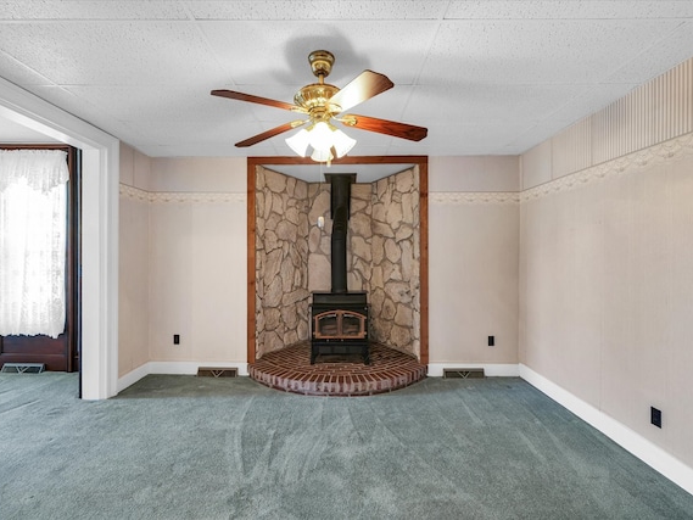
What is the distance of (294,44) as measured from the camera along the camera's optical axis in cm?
186

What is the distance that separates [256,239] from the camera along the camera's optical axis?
4013 millimetres

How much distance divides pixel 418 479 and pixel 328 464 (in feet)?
1.83

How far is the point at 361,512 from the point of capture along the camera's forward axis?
73.6 inches

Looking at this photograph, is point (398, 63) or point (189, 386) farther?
point (189, 386)

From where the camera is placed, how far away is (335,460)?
2.33 m

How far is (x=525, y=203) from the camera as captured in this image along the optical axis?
12.8 feet

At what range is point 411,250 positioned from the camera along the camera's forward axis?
4.26m

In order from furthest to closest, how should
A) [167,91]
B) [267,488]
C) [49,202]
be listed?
1. [49,202]
2. [167,91]
3. [267,488]

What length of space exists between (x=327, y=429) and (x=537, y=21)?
111 inches

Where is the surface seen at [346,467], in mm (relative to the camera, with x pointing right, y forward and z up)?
(-5, 2261, -1297)

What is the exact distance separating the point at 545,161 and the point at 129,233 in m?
4.15

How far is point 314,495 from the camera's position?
2.00 m

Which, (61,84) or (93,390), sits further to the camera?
(93,390)

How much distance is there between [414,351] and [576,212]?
6.93ft

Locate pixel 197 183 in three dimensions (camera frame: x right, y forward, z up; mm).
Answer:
(-1668, 3971, 857)

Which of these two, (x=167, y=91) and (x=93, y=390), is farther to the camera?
(x=93, y=390)

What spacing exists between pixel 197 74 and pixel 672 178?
2.92m

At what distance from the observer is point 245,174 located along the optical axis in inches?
157

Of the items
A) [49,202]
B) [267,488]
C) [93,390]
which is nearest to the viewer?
[267,488]

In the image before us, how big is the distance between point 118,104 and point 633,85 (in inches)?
139

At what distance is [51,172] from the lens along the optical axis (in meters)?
3.83

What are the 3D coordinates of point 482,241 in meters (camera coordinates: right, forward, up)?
(1.48, 3.99, 0.20)
